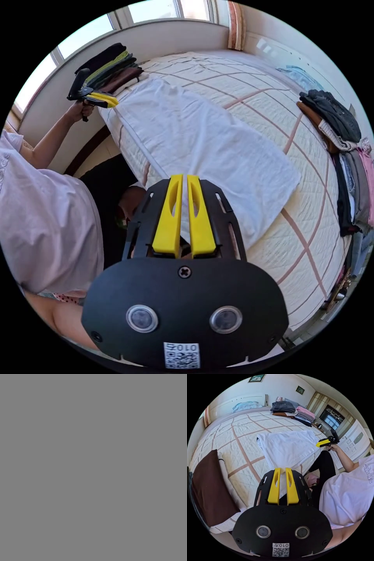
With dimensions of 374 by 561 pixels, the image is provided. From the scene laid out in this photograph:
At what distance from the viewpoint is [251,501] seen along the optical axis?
122mm

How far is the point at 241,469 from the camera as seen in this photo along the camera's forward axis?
0.481 ft

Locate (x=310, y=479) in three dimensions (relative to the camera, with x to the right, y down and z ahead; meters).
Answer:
(0.321, 0.105, 0.548)

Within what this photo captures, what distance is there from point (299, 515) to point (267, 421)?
1.755 ft

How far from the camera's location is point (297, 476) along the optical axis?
0.10m

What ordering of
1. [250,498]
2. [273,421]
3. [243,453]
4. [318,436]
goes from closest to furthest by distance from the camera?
[250,498] → [243,453] → [273,421] → [318,436]

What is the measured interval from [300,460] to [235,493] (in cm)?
27.5

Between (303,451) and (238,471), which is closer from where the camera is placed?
(238,471)

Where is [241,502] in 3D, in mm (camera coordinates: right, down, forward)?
(-114, 92, 112)

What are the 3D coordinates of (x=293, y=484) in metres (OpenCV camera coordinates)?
(0.018, 0.024, 0.082)

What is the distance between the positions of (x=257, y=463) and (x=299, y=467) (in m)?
0.17

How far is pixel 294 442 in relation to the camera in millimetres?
270

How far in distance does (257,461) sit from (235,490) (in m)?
0.12

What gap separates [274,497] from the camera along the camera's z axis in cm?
6.6

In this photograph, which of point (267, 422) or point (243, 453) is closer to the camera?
point (243, 453)

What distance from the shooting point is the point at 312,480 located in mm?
513

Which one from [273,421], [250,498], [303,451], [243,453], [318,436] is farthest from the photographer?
[318,436]

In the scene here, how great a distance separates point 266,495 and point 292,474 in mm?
59

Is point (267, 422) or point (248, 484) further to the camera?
point (267, 422)

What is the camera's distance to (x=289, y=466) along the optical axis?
0.20m

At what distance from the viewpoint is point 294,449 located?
0.25 metres

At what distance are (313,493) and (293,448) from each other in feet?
1.05

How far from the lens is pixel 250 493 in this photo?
0.13 meters
